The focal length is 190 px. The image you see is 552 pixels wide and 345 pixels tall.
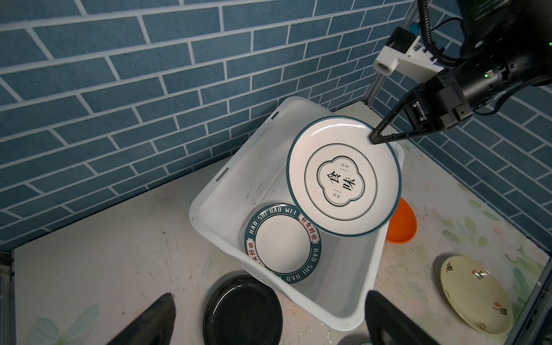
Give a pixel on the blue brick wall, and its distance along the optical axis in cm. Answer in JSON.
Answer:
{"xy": [150, 89], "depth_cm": 35.2}

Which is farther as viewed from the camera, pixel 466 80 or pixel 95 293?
pixel 95 293

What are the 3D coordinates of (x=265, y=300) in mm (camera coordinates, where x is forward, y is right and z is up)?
(391, -5, -212)

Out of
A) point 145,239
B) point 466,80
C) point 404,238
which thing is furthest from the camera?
point 404,238

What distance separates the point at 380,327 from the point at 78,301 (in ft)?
1.756

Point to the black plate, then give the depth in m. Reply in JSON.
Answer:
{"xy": [243, 311], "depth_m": 0.384}

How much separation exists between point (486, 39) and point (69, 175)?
683 millimetres

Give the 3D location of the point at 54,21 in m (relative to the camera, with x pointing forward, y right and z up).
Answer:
(0.238, -0.261, 0.193)

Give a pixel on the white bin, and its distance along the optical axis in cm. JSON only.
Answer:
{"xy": [227, 191], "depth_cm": 39.3}

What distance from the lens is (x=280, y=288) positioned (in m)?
0.290

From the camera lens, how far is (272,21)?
1.271 feet

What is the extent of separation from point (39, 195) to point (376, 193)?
2.025 ft

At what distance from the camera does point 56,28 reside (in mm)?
243

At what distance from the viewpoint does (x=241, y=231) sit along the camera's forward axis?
466 mm

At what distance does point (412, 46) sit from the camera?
0.263 metres

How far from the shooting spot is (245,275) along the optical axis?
41.0 centimetres

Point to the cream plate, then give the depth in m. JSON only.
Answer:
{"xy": [475, 293], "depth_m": 0.450}

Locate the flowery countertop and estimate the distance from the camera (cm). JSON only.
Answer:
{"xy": [104, 253], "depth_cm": 42.3}

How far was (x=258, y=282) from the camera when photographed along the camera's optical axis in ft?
1.318

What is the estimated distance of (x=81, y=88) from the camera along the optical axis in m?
0.297

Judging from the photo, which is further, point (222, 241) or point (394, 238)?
point (394, 238)

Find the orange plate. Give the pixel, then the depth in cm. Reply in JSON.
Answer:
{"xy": [401, 222], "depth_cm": 51.7}

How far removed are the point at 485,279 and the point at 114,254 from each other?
0.863m
